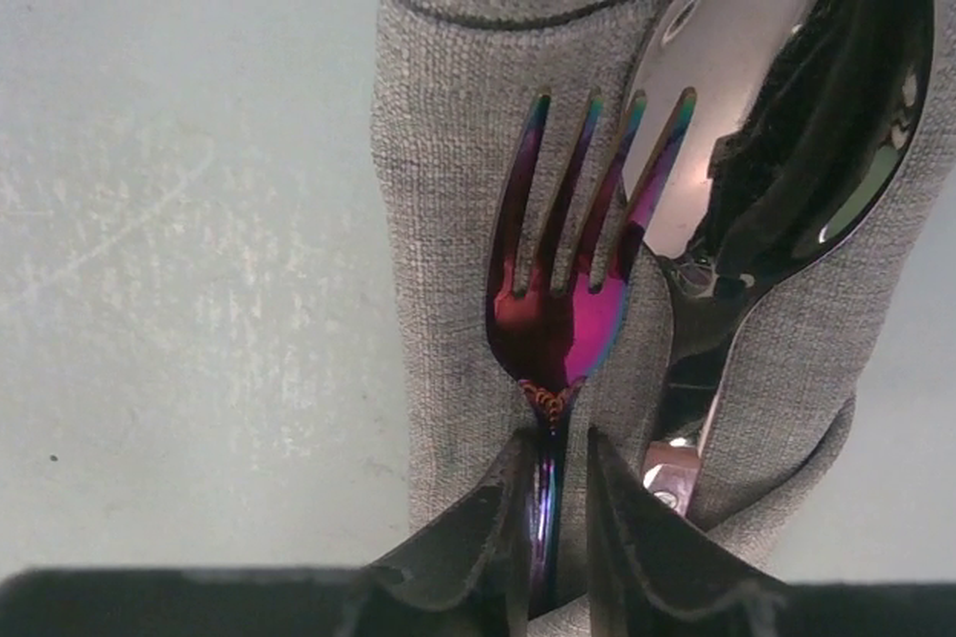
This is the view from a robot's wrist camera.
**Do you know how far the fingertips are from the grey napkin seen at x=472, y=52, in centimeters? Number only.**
8.6

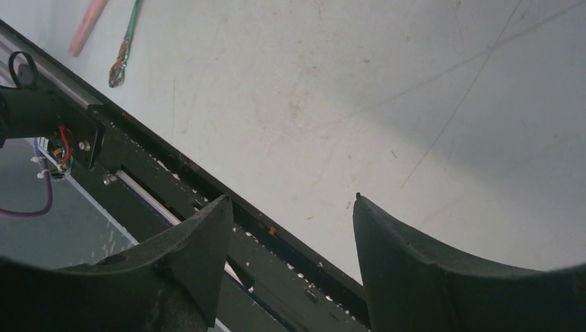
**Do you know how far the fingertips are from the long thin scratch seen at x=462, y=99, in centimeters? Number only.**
14.7

